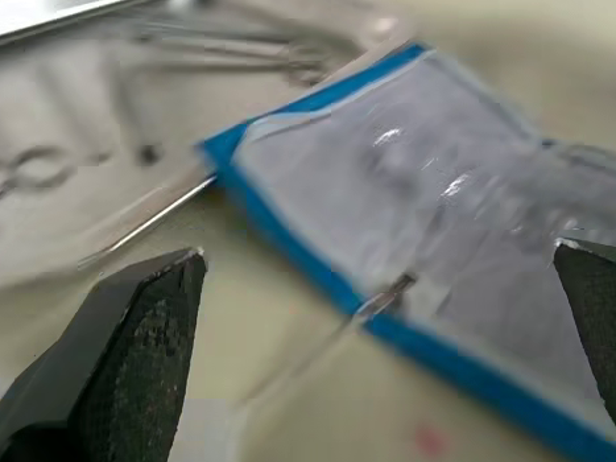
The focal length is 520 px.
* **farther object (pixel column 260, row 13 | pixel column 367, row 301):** pixel column 260, row 13
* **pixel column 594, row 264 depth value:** 8.6 cm
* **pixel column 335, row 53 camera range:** 31.3 cm
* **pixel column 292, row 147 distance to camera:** 20.4 cm
